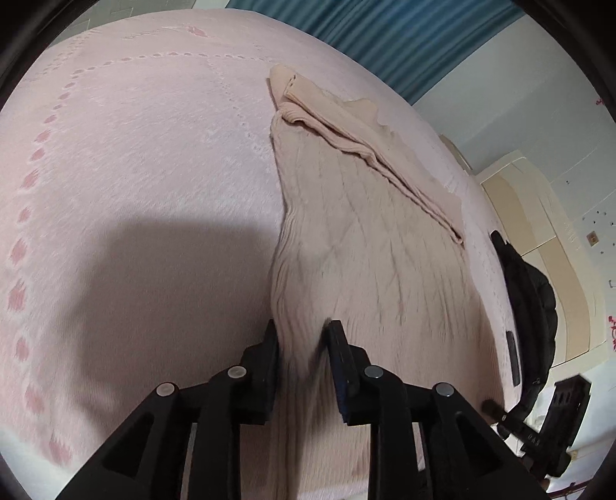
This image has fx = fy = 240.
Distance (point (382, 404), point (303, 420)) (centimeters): 5.4
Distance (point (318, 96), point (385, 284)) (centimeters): 24.0
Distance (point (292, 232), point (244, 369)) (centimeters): 9.1
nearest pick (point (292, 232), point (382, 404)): point (382, 404)
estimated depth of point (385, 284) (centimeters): 17.3
